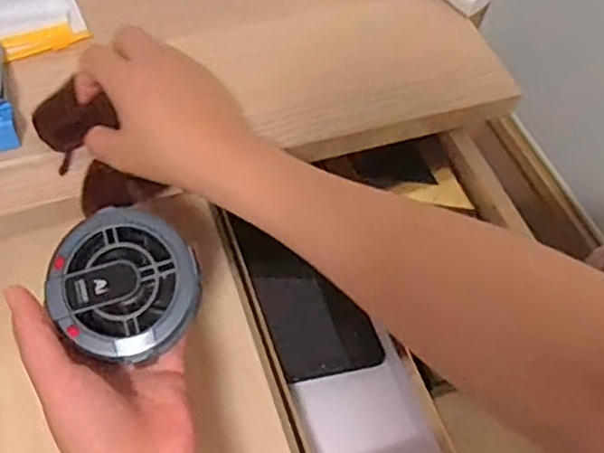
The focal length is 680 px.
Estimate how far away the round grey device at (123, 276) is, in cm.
37.5
